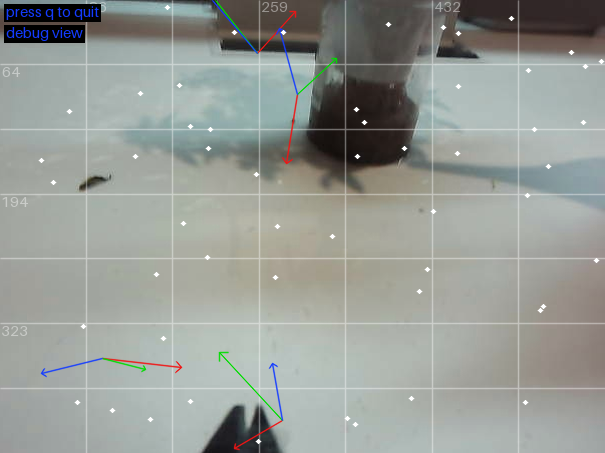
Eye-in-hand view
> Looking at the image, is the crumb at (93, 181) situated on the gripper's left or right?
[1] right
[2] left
[2]
